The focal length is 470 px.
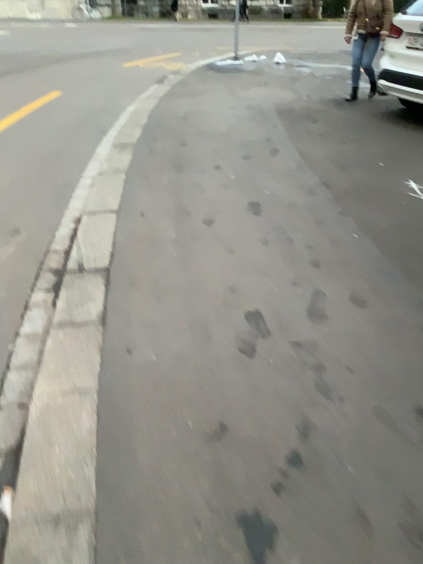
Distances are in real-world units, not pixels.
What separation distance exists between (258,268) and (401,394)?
107 cm

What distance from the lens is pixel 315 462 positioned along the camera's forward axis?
1.48 meters

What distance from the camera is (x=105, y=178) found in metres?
4.00

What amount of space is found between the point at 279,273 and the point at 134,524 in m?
1.53

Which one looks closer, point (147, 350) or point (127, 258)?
point (147, 350)

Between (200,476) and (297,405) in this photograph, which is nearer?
(200,476)

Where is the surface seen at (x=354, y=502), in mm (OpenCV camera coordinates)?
(422, 664, 1363)

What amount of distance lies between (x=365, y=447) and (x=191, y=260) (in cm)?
147

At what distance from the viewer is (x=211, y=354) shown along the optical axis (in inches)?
76.9

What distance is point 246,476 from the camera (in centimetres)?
144

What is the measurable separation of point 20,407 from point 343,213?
2.39 m

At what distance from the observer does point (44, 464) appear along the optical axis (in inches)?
59.0

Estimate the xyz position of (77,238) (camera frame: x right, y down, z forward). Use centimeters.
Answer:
(-87, -25, 304)

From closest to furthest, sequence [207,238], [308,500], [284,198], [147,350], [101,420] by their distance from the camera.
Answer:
[308,500] → [101,420] → [147,350] → [207,238] → [284,198]

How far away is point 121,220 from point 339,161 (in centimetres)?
220

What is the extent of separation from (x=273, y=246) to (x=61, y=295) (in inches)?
49.1

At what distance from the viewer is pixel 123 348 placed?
202 centimetres

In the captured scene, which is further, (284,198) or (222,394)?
(284,198)

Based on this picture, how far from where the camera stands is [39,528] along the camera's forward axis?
1316 mm

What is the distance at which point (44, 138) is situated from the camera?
500cm

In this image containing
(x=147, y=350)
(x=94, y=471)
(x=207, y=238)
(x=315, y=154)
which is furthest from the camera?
(x=315, y=154)

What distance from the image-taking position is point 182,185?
12.3ft

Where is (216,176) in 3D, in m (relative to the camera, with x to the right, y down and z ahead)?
(0.04, -0.84, 3.93)
